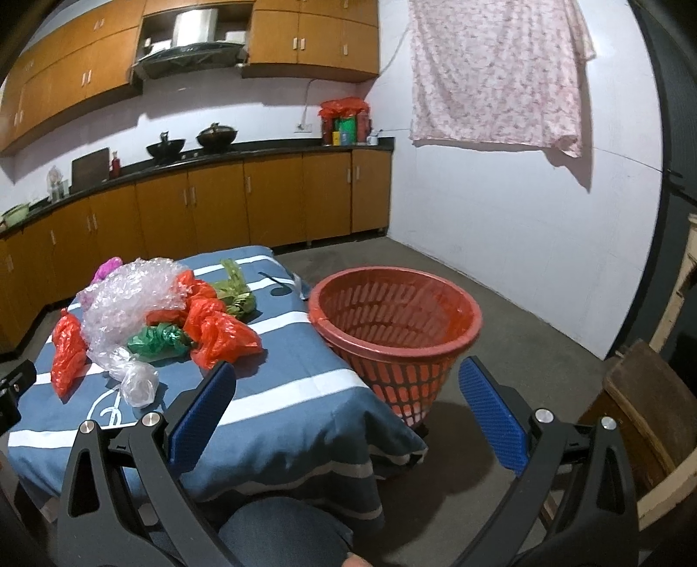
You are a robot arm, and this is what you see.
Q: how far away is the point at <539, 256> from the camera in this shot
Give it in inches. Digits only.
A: 43.7
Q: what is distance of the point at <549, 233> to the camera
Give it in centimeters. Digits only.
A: 102.8
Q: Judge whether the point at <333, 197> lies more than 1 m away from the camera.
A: yes
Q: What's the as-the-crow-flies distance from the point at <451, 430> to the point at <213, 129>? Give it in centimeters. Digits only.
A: 204.2
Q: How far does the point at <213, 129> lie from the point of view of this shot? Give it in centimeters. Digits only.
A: 141.6
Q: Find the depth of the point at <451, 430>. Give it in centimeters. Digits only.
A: 66.7
